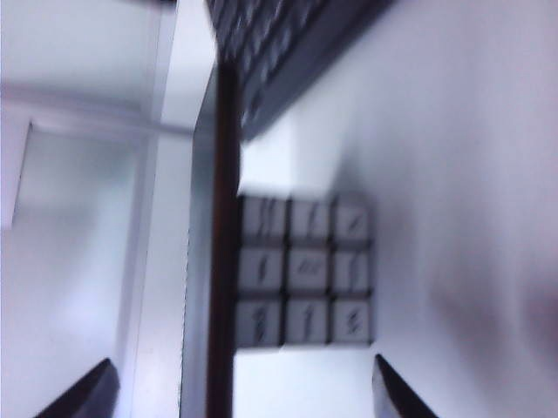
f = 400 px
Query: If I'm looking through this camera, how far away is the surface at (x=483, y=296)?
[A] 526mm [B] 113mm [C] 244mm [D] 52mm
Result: B
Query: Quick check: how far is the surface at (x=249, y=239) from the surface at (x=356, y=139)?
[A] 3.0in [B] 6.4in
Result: A
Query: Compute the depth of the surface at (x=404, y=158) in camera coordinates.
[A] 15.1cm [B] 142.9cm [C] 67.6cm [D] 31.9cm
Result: A
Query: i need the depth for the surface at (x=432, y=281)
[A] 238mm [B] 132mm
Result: B
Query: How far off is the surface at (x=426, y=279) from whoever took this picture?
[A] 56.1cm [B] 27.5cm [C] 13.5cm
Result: C
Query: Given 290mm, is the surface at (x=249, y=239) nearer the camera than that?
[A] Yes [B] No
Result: A
